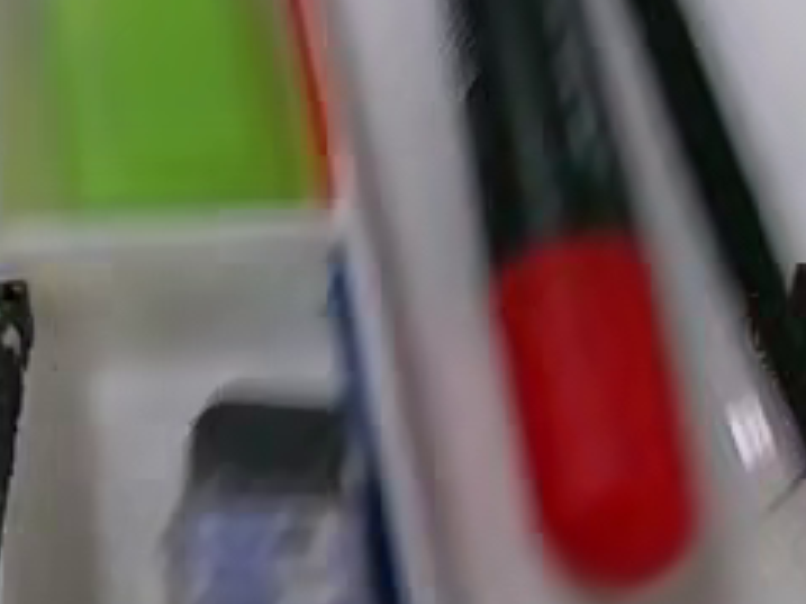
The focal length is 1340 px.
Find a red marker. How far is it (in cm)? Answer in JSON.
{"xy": [578, 318], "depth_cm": 14.6}
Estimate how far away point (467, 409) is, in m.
0.16
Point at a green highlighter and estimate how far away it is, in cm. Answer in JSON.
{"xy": [166, 55], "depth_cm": 15.7}
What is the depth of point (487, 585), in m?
0.15
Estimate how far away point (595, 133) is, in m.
0.16
